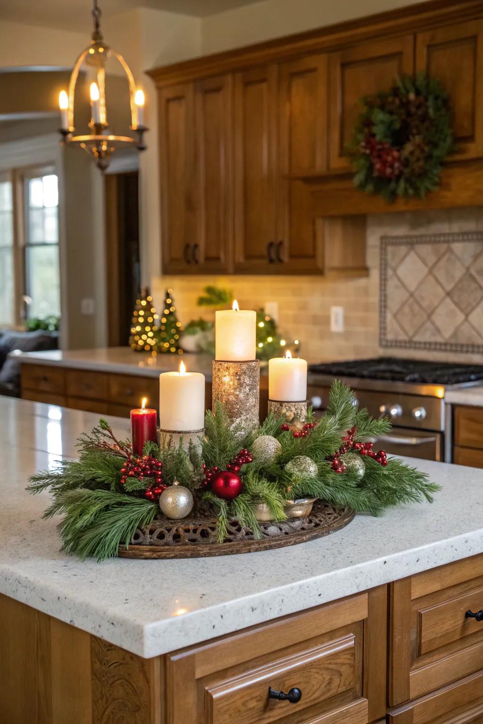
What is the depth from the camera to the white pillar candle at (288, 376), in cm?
156.6
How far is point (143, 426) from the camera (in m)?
1.473
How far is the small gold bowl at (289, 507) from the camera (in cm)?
140.1
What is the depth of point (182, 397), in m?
1.419
